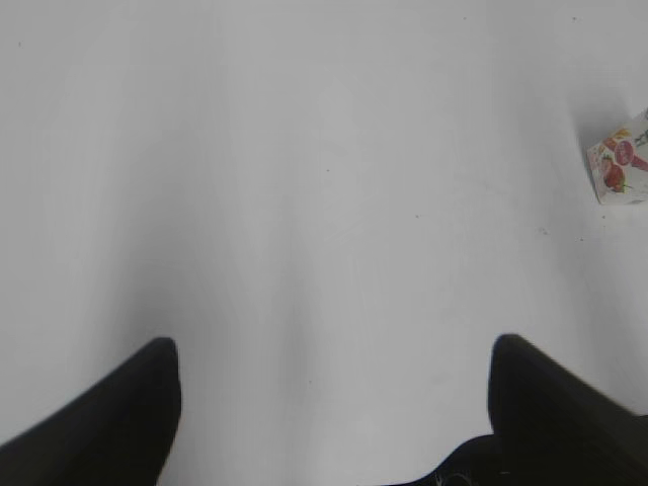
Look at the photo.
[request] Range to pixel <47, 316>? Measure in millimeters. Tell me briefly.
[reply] Seen from the camera, pixel <47, 316> lies at a depth of 383mm.
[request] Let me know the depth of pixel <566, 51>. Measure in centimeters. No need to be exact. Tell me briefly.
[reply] Pixel <566, 51> is at a depth of 49cm.
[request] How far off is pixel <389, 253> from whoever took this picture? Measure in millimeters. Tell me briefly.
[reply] The z-distance from the camera to pixel <389, 253> is 412mm.
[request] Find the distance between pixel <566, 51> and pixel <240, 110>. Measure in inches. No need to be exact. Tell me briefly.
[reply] A string stretched from pixel <566, 51> to pixel <240, 110> would measure 13in.
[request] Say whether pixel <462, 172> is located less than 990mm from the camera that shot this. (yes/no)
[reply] yes
